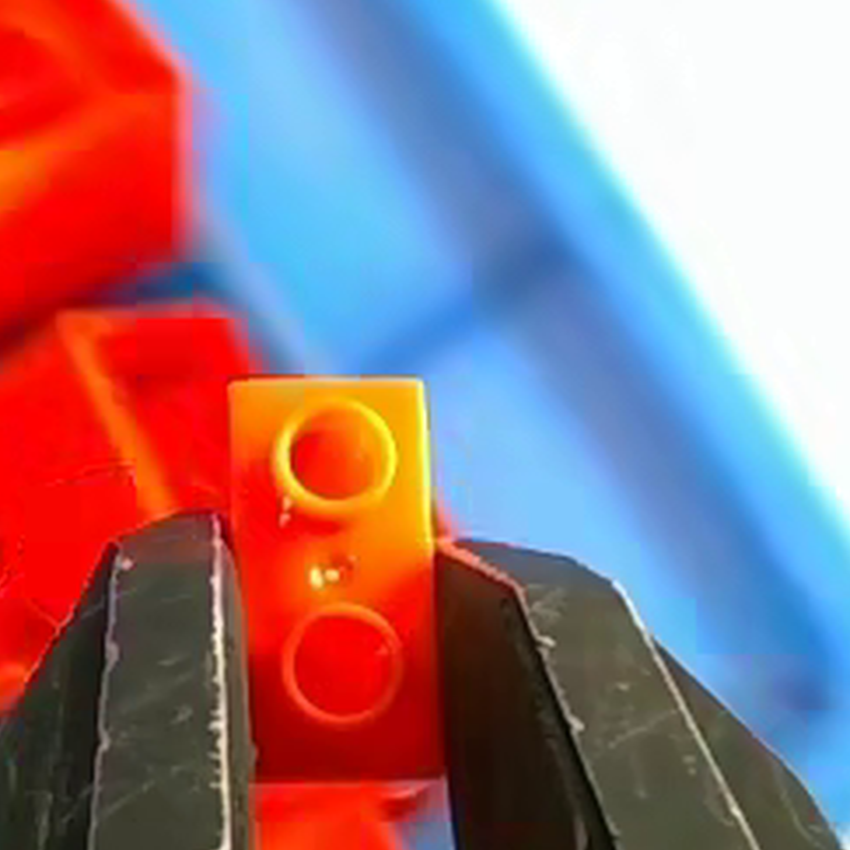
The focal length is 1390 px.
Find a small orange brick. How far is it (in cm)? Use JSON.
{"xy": [337, 578], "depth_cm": 10.7}
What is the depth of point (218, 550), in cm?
9.9
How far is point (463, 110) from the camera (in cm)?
18.1
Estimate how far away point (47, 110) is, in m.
0.143
